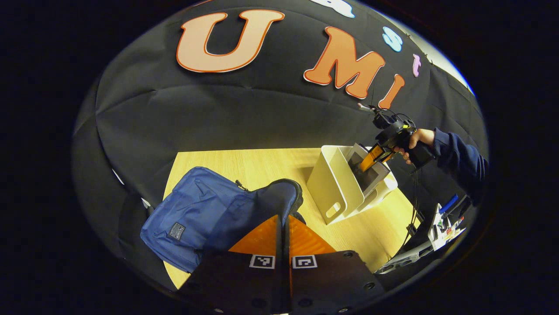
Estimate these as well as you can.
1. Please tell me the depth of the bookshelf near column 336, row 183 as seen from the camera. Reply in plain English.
It's roughly 38.6cm from the lens.
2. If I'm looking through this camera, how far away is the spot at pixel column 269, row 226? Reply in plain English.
The camera is 11.3cm from the spot at pixel column 269, row 226.
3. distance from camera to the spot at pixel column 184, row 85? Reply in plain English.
I'd estimate 32.0cm.
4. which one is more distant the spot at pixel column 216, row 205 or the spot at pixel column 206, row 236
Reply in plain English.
The spot at pixel column 216, row 205, by depth.
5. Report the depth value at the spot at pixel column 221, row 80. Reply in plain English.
About 35.8cm from the camera.
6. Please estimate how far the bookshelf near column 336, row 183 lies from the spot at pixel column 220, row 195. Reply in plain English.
approx 33.5cm
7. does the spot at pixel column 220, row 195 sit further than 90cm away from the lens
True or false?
False
